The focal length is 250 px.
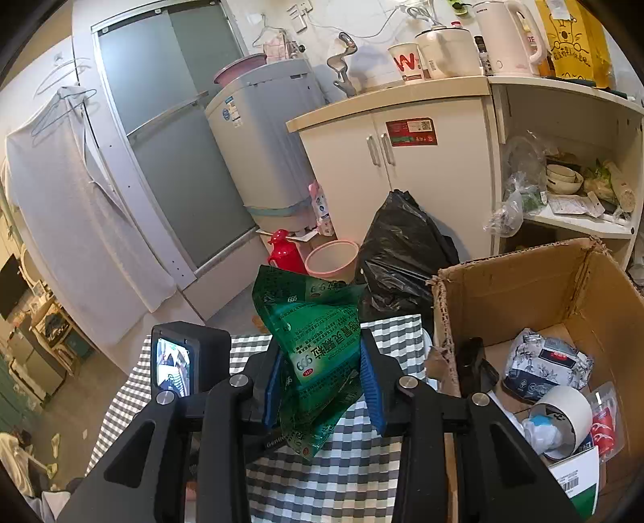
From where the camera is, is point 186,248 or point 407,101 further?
point 186,248

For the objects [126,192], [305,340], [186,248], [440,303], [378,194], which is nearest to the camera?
[305,340]

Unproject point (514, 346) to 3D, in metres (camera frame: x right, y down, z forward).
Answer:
(0.217, 0.085, 0.208)

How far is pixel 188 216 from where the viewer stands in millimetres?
1192

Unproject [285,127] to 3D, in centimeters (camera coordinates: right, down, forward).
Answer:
(-15.4, -59.8, 91.5)

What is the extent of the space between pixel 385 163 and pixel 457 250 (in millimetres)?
357

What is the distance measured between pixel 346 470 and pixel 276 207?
1.064 meters

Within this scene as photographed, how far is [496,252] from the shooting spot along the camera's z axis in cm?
60.7

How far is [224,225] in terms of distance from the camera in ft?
4.422

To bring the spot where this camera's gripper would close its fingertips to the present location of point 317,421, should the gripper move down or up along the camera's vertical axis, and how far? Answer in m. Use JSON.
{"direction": "down", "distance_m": 0.040}

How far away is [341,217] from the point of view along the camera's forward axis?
1.019 meters

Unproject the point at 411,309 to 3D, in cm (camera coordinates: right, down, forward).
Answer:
(26.8, 11.9, 71.0)

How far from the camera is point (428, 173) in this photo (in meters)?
0.627

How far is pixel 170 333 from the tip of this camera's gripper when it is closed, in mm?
120

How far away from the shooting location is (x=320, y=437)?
0.111 metres

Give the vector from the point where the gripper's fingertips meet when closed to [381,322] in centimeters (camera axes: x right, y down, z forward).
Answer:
(7.7, 3.2, 18.9)

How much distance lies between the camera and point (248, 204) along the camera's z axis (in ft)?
4.223

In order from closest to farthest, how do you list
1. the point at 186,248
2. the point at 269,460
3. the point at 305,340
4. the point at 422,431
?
the point at 422,431, the point at 305,340, the point at 269,460, the point at 186,248

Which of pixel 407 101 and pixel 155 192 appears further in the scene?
pixel 155 192

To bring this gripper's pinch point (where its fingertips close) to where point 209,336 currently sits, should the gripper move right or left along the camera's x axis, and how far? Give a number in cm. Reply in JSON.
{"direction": "left", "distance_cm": 7.6}

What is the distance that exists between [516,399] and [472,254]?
0.576 metres

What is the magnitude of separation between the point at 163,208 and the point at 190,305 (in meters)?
0.566

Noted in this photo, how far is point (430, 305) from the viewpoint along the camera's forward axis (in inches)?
26.61

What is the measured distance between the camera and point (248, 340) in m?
0.381

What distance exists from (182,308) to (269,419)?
1404 millimetres

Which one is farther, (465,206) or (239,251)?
(239,251)

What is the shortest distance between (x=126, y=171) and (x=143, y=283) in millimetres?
575
